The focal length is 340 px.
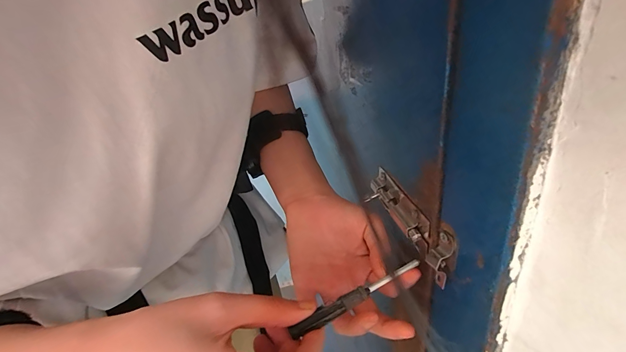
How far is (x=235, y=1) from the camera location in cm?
20.6

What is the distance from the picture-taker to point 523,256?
0.17m

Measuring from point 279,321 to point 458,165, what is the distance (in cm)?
13.4

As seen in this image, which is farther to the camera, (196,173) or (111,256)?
(196,173)

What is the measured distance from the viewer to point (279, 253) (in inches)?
18.38

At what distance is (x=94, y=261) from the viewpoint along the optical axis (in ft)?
0.62

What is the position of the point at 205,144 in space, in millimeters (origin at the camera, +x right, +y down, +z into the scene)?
(-70, -20, 220)

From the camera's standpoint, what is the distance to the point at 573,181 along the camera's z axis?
0.13 m

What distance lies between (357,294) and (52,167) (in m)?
0.18

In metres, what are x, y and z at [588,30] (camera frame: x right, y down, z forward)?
(0.096, -0.051, 0.117)

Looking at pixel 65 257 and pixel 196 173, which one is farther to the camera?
pixel 196 173

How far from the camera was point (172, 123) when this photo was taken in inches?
7.49

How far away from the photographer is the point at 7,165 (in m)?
0.15

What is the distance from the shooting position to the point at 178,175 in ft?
0.70

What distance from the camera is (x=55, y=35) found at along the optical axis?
0.15 meters

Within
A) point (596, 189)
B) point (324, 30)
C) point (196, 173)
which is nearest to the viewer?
point (596, 189)

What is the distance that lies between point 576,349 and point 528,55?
128 millimetres

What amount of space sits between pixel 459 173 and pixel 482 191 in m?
0.02

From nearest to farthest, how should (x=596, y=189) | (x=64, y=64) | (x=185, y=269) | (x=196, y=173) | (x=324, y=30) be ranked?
(x=596, y=189) → (x=64, y=64) → (x=196, y=173) → (x=185, y=269) → (x=324, y=30)

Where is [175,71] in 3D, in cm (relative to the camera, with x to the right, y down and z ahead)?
(-7.4, -5.6, 18.2)

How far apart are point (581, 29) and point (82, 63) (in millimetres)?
210

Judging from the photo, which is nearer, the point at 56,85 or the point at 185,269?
the point at 56,85

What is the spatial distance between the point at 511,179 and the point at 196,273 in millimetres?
286
